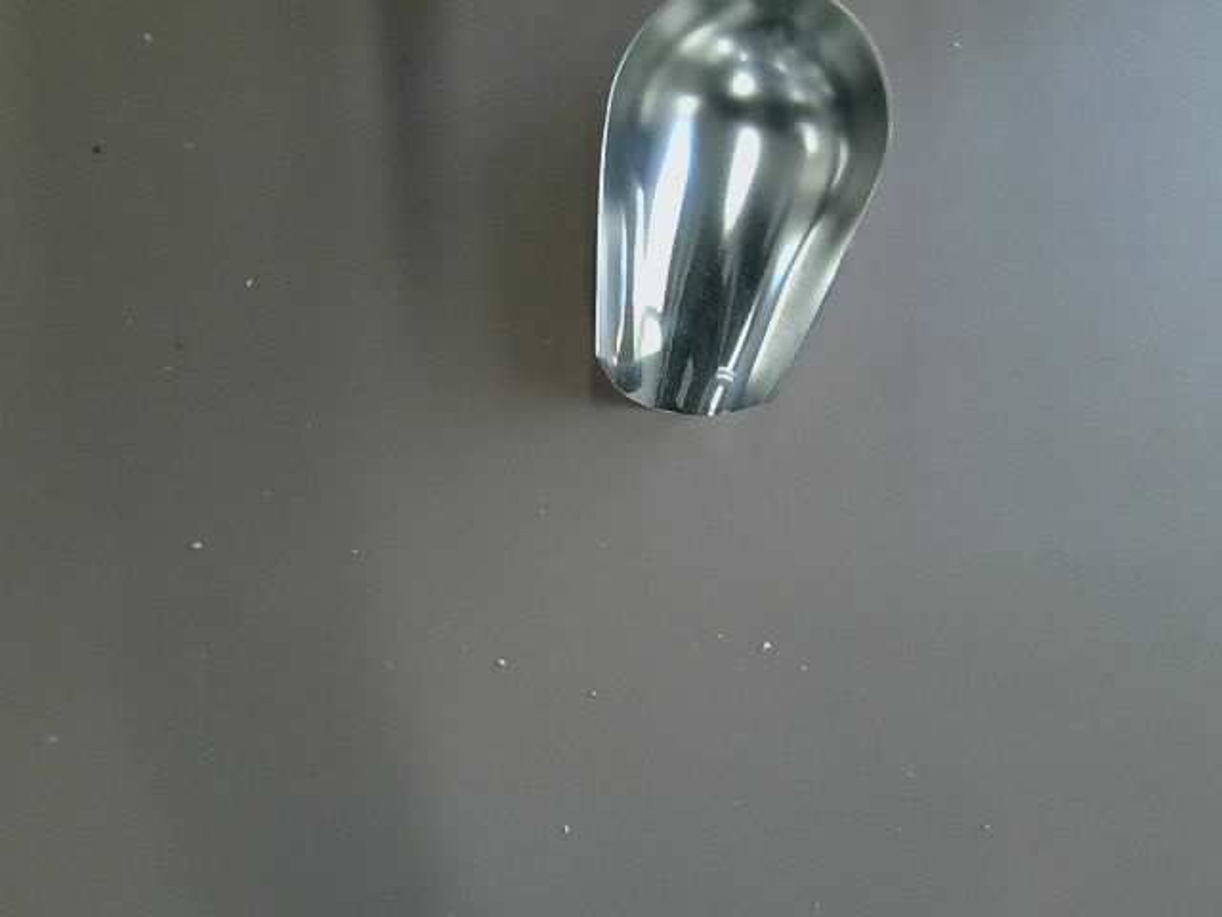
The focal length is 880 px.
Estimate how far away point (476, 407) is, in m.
0.328
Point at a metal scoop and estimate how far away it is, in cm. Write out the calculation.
Position in the image: (749, 115)
Edges: (602, 199), (861, 213)
Apparent size = √((861 − 602)² + (213 − 199)²) = 259 px
True size ≈ 10.0 cm
Distance = focal length × true size / apparent size = 880 × 10.0 / 259 = 34.0 cm
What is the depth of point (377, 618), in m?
0.327
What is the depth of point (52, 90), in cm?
30.4
